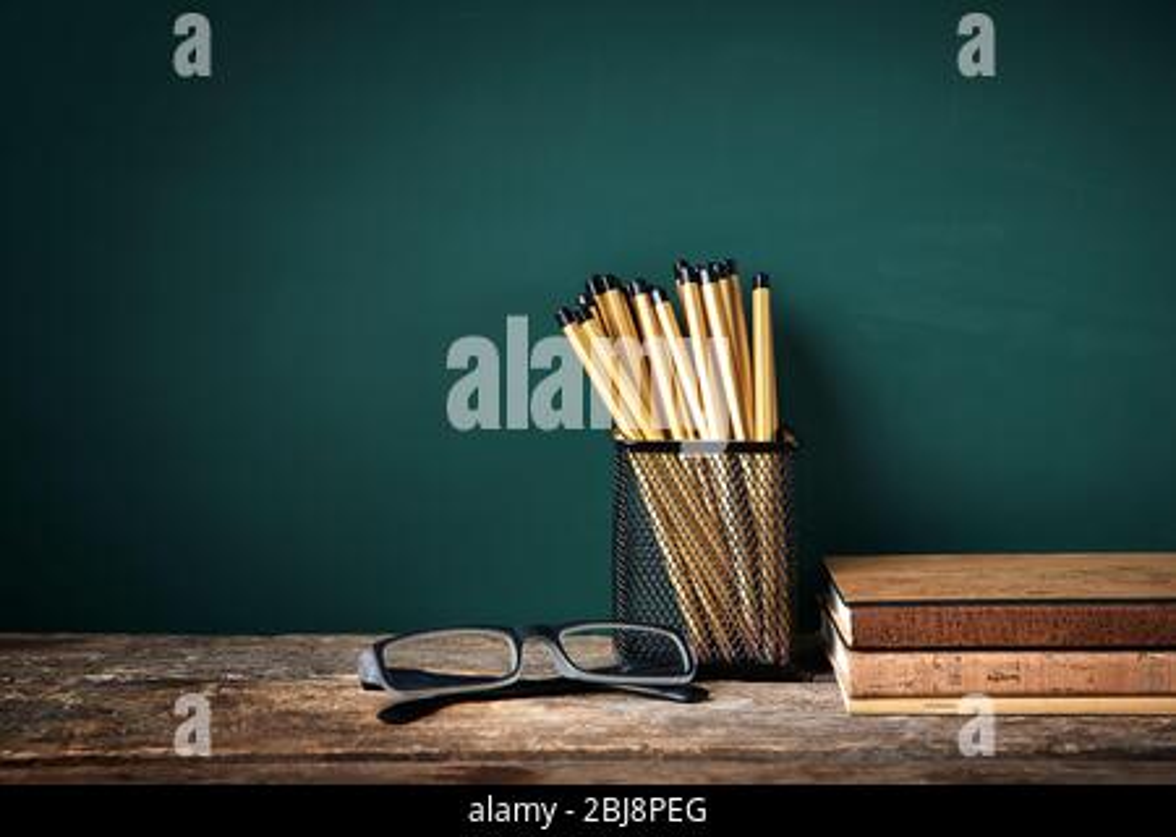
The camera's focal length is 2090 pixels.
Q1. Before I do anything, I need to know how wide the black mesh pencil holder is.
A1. I'd put it at 3.1 inches.

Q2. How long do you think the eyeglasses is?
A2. I'd guess 5.6 inches.

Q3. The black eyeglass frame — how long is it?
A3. That's around 5.3 inches.

